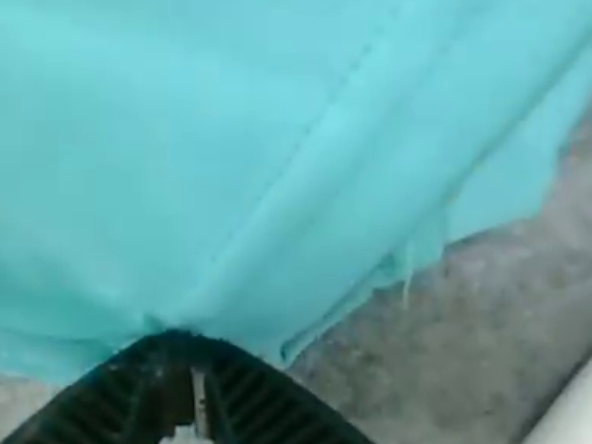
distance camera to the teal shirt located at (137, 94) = 4.1 in
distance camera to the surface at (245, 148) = 4.2 in
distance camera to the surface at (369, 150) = 4.2 in
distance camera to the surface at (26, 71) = 4.0 in
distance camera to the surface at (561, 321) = 4.6 in
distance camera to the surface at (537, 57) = 3.9 in
